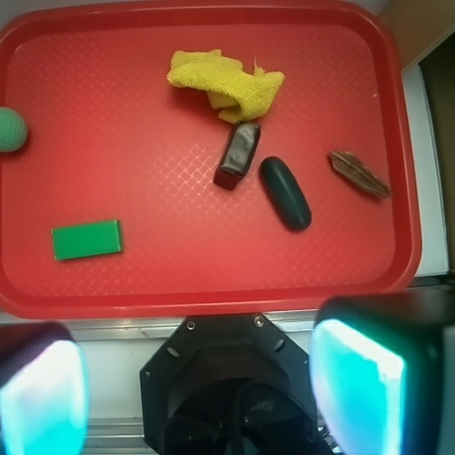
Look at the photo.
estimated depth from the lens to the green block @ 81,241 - 296mm
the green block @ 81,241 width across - 31mm
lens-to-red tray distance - 313mm
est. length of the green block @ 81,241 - 67mm
